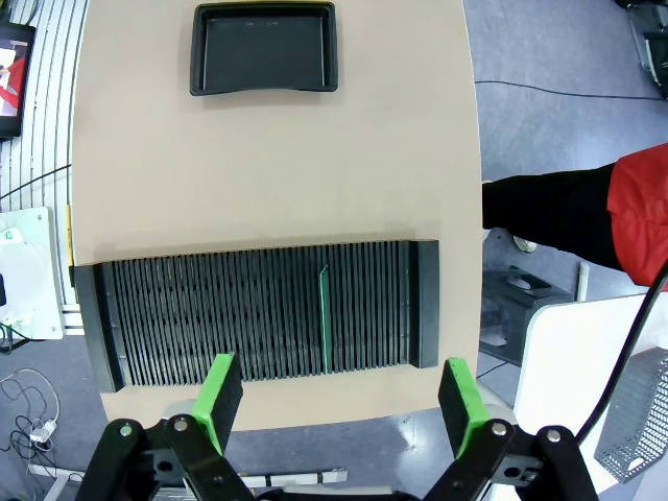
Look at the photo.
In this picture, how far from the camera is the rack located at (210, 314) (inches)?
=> 18.3 in.
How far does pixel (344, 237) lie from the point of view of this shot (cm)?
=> Around 50.4 cm.
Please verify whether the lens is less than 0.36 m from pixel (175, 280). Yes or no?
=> No
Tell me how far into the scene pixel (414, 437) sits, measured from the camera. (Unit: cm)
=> The camera is 157.3 cm from pixel (414, 437).
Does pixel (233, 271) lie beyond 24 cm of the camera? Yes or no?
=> Yes
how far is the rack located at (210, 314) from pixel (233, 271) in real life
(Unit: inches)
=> That's roughly 2.6 in.
